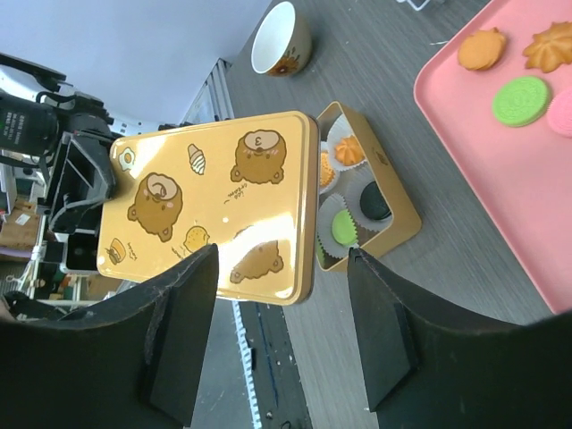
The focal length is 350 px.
Does the pink tray @ (x=517, y=169) appear to the left or to the right of the yellow bear-printed tin lid in the frame?
Right
If the camera-carrying gripper advances 0.3 meters, do the fingertips stop short of the point even with the pink tray @ (x=517, y=169)? Return a boolean.
False
Is it true that advancing the gripper 0.1 meters would make its fingertips undershoot the yellow bear-printed tin lid? Return a boolean.
False
